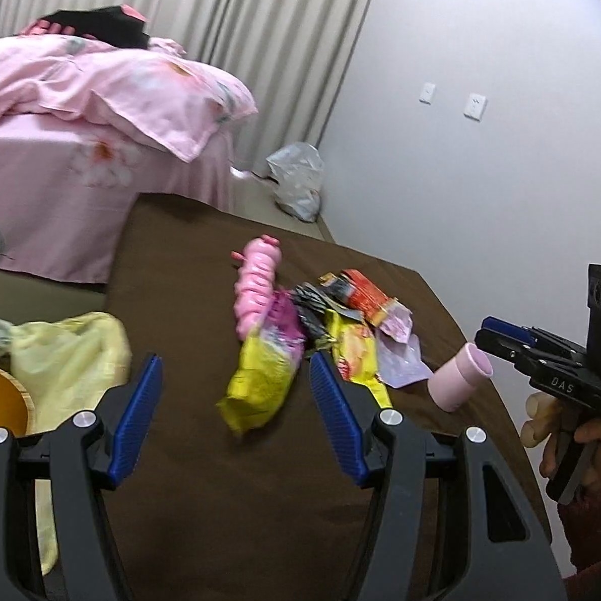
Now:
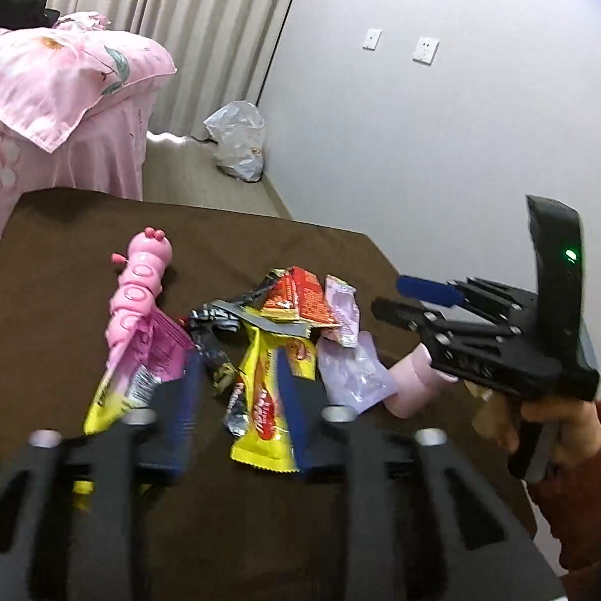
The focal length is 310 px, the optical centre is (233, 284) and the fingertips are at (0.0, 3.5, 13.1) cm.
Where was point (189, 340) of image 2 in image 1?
[298, 319]
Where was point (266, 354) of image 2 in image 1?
[340, 331]
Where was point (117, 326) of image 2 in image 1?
[249, 301]
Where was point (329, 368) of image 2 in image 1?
[381, 349]
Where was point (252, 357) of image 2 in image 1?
[333, 333]
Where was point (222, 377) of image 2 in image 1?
[325, 343]
